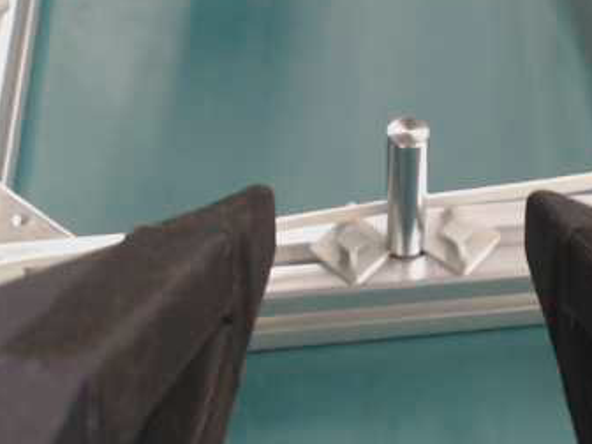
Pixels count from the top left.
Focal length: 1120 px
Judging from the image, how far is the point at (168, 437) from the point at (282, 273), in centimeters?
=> Roughly 21.8cm.
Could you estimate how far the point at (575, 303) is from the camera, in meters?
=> Roughly 0.138m.
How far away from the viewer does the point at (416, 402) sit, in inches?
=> Roughly 13.9in.
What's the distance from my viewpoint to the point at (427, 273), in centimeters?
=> Roughly 34.6cm.
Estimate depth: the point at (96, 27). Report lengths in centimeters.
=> Roughly 47.4cm.
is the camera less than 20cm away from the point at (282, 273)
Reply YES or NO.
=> NO.
